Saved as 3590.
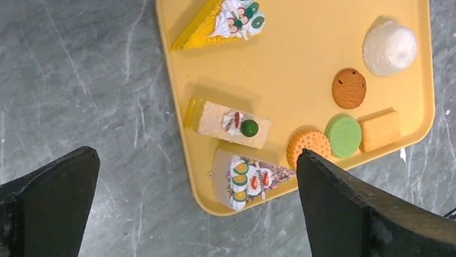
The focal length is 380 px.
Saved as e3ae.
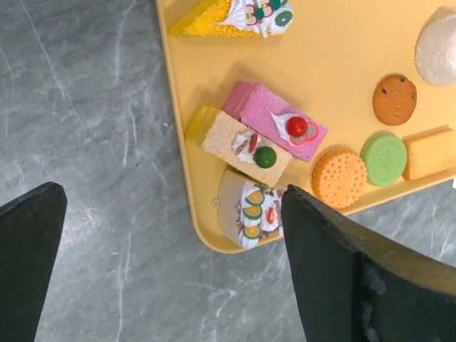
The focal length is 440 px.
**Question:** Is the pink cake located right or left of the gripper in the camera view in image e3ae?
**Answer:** right

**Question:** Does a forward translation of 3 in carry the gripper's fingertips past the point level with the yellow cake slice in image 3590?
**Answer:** no

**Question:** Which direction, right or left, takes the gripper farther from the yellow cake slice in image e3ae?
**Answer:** left

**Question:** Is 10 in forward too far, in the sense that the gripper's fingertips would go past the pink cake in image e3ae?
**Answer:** yes

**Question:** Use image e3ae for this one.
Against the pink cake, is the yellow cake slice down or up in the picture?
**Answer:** up

